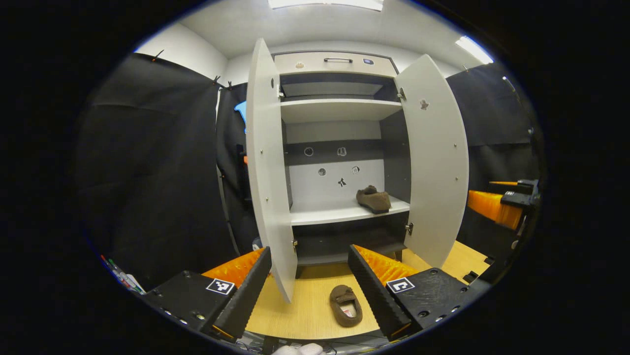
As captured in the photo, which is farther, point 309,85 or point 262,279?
point 309,85

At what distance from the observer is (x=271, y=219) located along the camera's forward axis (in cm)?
32.1

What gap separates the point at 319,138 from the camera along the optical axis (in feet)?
2.598

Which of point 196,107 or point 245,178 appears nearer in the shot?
point 196,107

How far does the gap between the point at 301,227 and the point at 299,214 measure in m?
0.235

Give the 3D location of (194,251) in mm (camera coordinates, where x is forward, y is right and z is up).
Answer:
(718, -806, -545)

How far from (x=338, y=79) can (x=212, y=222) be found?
129.0 centimetres

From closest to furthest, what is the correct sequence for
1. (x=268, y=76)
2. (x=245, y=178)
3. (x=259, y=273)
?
1. (x=259, y=273)
2. (x=268, y=76)
3. (x=245, y=178)

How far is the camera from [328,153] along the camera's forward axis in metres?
0.803

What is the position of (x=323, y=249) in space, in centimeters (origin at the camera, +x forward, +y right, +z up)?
(63.0, 4.1, -35.0)

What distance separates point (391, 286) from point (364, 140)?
2.759 ft

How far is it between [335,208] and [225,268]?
591 mm

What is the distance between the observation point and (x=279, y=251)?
334 millimetres

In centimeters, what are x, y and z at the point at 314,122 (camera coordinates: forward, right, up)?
(78.0, 0.0, 34.4)

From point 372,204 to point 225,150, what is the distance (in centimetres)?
114.2

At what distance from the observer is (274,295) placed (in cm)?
45.3

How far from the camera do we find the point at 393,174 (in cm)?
71.8

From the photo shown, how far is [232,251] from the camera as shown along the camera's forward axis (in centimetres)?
111.9

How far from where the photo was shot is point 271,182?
35.4 cm

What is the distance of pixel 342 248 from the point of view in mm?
627

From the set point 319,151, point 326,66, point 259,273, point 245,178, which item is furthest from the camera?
point 245,178

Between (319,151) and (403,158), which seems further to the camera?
(319,151)

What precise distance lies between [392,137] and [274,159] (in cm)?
58.7
